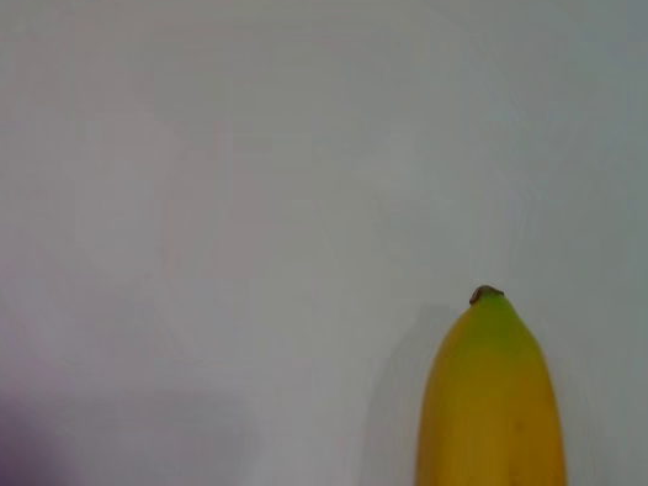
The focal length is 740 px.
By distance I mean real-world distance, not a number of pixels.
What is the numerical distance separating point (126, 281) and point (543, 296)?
0.501 ft

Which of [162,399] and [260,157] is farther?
[260,157]

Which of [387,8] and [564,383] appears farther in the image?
[387,8]

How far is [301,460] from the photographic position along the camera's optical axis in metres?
0.241

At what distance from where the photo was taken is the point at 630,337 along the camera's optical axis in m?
0.261

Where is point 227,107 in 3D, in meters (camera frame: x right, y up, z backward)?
(-0.041, 0.057, -0.317)

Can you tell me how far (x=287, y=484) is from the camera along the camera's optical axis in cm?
23.7

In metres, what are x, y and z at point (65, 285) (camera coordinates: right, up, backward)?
(-0.095, -0.016, -0.276)

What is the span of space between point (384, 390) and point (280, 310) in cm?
4.8

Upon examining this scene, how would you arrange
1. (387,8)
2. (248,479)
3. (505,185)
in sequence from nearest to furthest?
(248,479)
(505,185)
(387,8)

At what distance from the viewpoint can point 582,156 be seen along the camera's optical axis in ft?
0.985

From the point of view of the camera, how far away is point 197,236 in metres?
0.286

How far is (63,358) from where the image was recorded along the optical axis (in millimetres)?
261

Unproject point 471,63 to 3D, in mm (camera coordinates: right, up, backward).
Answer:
(64, 77, -326)

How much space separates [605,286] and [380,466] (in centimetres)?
10.5

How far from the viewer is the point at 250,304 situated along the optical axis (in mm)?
271

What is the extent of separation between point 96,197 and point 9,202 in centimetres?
3.4

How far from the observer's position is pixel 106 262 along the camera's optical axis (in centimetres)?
28.1

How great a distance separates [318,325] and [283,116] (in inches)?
3.80

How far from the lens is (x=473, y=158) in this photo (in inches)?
11.84

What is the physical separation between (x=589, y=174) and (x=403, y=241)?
0.261 feet

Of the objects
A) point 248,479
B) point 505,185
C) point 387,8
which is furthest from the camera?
point 387,8
